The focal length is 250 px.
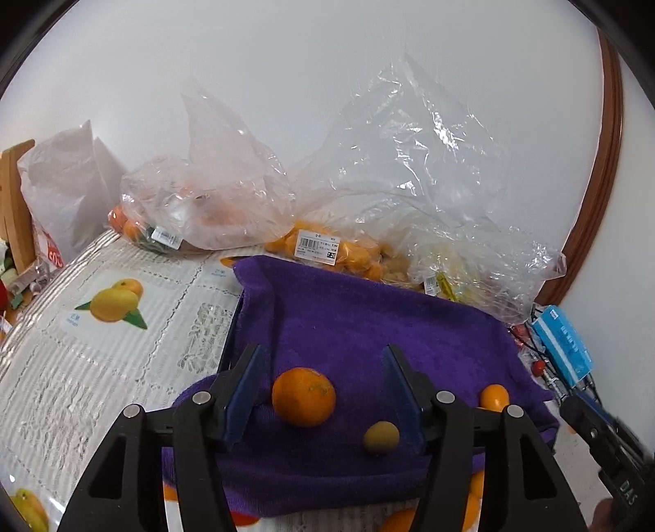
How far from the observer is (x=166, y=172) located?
21.3 cm

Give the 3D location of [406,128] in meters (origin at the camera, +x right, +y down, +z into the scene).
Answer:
(0.065, -0.122, 0.161)

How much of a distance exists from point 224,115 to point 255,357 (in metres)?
0.206

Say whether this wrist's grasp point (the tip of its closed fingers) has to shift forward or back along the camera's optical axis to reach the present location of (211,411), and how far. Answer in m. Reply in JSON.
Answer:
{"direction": "back", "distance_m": 0.061}

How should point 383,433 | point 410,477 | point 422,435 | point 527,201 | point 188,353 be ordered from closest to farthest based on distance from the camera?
point 422,435 → point 410,477 → point 383,433 → point 188,353 → point 527,201

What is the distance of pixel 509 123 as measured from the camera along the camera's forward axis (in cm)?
30.2

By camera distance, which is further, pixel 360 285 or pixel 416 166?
pixel 360 285

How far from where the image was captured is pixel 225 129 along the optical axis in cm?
18.3

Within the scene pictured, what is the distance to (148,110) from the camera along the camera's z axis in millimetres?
287

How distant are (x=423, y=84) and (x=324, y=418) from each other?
328 mm

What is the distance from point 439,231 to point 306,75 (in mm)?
307

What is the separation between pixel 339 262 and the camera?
32.1 centimetres

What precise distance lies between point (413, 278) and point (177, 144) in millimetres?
440

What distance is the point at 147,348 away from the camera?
163 millimetres

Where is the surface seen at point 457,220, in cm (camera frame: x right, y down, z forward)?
(9.5, -4.5, 15.5)

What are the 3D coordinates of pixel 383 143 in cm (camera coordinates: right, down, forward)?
(4.7, -11.1, 17.1)

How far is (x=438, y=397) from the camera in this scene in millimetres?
73

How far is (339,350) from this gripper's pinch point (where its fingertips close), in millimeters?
99

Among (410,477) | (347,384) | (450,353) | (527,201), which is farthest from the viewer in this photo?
(527,201)

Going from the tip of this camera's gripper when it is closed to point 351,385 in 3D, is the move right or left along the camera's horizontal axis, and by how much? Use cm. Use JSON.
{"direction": "right", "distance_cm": 2.4}

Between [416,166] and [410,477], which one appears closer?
[410,477]

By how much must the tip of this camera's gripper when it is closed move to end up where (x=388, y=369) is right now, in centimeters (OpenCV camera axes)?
(2.9, 0.2, -2.7)

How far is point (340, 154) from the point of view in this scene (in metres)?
0.206

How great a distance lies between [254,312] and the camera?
7.64 inches

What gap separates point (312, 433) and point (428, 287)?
0.802ft

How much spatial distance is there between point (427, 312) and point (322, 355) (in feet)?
0.500

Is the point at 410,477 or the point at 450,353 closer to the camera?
the point at 410,477
